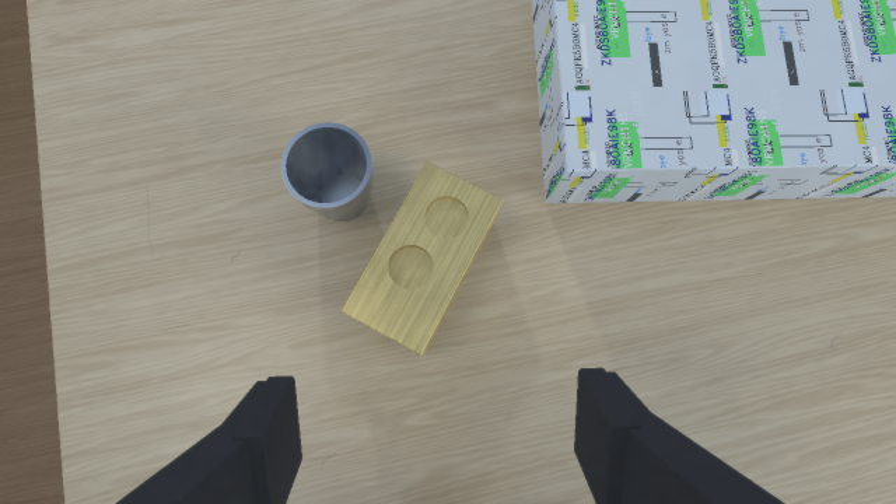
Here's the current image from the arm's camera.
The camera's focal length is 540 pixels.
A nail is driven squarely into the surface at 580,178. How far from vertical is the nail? 90 deg
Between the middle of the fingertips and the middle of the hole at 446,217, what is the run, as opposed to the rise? 89 mm
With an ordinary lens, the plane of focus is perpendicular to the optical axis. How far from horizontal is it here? 12 deg
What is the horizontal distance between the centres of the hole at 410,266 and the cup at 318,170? 68 mm
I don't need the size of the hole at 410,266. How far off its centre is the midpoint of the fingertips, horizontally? 65 mm
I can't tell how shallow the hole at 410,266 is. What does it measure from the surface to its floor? 6 mm
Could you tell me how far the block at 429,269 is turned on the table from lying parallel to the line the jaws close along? 61 deg
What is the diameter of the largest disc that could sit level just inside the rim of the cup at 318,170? 41 mm
